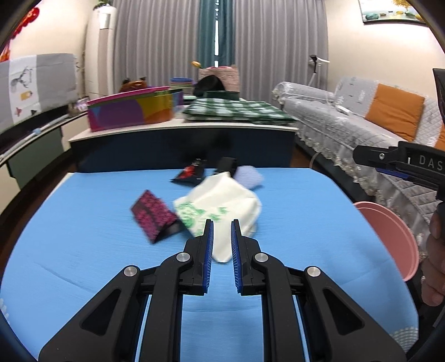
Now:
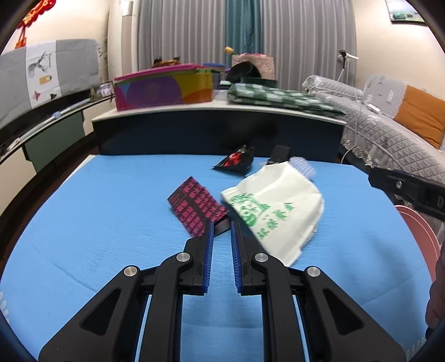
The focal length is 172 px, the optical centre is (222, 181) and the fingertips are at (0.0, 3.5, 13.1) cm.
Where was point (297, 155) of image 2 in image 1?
[246, 164]
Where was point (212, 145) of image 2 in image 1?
[172, 159]
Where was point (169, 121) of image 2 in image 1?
[133, 140]
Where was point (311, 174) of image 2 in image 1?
[259, 180]
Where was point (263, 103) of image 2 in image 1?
[214, 118]
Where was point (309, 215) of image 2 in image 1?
[242, 217]
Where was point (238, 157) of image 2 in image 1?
[192, 169]
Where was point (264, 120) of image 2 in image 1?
[217, 133]
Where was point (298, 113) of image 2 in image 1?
[247, 125]
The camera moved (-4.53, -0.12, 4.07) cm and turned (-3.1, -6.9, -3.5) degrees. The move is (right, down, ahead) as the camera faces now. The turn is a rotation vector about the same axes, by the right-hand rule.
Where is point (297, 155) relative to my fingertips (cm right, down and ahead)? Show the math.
Same point in image 1: (246, 164)
Lens distortion: too large to triangulate
Depth ≈ 32.9 cm
Right of the camera ≈ 15.5 cm
Down from the camera ≈ -5.5 cm
From the fingertips = (right, down, depth) - fingertips = (15.5, -5.5, 32.9) - (0.0, 3.5, 13.1) = (15.5, -9.0, 19.8) cm
Between the fingers? no
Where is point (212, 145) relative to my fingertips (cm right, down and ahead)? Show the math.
Same point in image 1: (172, 159)
Lens distortion: too large to triangulate
Depth ≈ 33.4 cm
Right of the camera = (x - centre x) · depth / focal length = (212 - 222) · 33.4 / 172 = -1.9 cm
Down from the camera = (y - centre y) · depth / focal length = (145 - 181) · 33.4 / 172 = -7.0 cm
From the fingertips = (right, down, depth) - fingertips = (-1.9, -7.0, 33.4) - (0.0, 3.5, 13.1) = (-1.9, -10.5, 20.3) cm
Between the fingers? no
